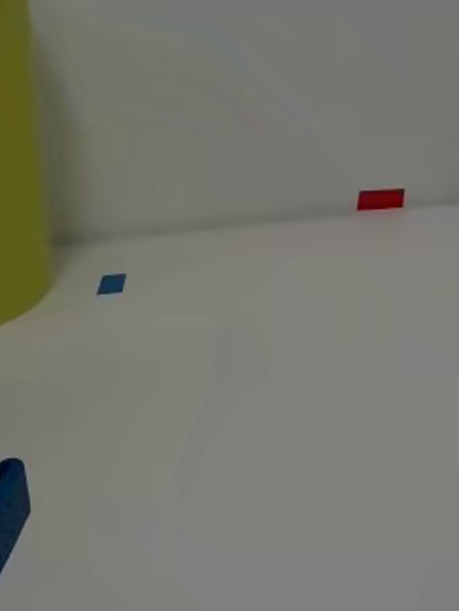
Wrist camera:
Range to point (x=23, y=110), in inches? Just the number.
19.7
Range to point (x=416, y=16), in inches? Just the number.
23.9
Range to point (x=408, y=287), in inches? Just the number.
20.5
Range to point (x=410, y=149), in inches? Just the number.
26.1
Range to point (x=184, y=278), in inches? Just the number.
22.6
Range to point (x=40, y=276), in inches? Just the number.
21.8
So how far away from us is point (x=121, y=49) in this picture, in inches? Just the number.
23.8
